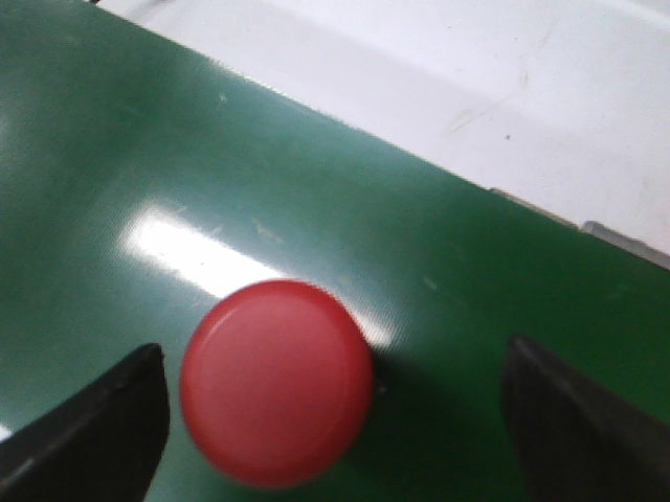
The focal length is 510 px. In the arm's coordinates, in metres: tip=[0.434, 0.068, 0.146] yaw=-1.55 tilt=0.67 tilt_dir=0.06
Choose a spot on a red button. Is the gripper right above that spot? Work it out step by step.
Red button: at (277, 382)
Where the gripper would land: (345, 380)
Offset right in the image ≈ -0.012 m
Offset up in the image ≈ -0.001 m
Image right, in the arm's axes = (cos(yaw), sin(yaw)) = (cos(-1.55), sin(-1.55)) = (0.021, -1.000)
Image up, in the arm's axes = (-sin(yaw), cos(yaw)) = (1.000, 0.021)
Move = offset right × image right + offset up × image up = -0.012 × (0.021, -1.000) + (-0.001) × (1.000, 0.021) = (-0.001, 0.012) m
Goal = tip + move = (0.434, 0.068) + (-0.001, 0.012) = (0.433, 0.080) m
Distance to move = √((-0.001)² + 0.012²) = 0.012 m
Lined up (within 0.02 m)? 0.012 < 0.02, so yes
